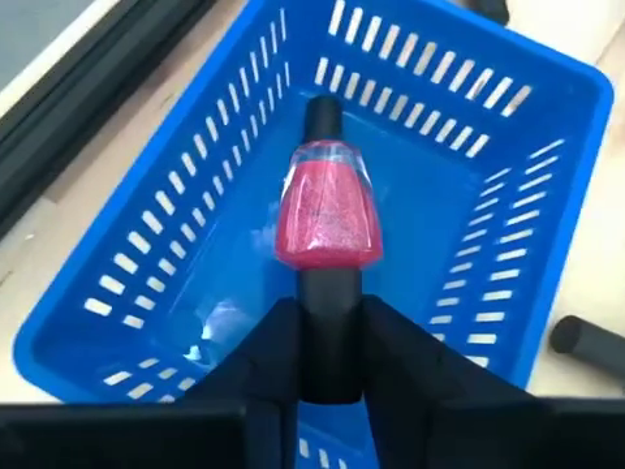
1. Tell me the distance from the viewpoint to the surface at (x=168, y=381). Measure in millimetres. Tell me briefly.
Roughly 126 mm.
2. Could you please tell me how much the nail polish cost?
Sorry, I can't tell from the photo.
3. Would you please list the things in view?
There is a blue plastic basket, a bottle of pink nail polish, a black gripper and some dark objects on a light wooden surface.
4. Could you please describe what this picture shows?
A black gripper is holding a bottle of pink nail polish over a slotted blue plastic basket on a light wooden surface.
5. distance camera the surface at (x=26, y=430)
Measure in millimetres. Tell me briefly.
Looks like 34 mm.
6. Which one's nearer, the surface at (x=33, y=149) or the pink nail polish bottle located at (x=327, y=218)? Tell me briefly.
Going with the pink nail polish bottle located at (x=327, y=218).
